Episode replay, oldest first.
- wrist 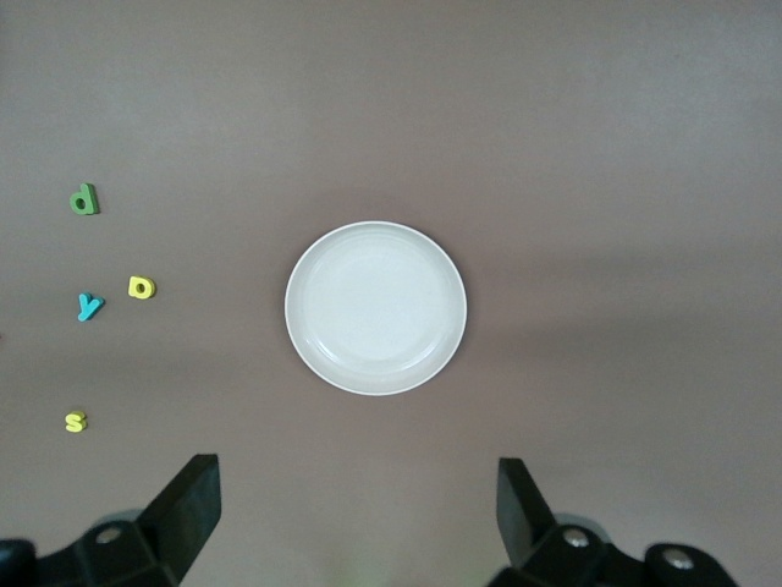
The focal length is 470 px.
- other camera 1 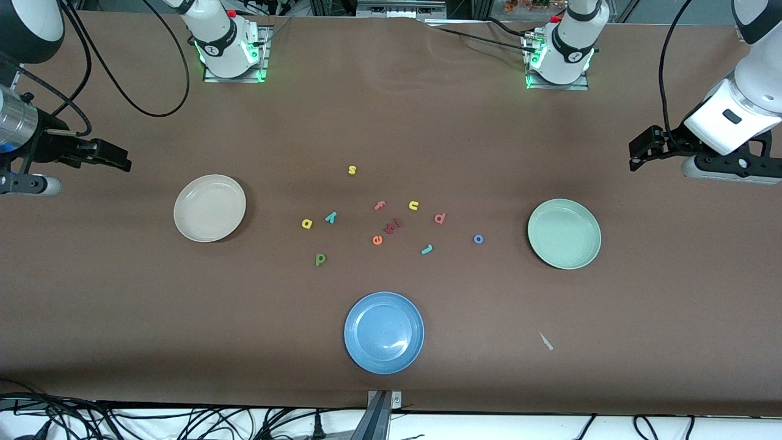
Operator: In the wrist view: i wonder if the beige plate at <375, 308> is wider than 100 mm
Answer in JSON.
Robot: {"answer": true}
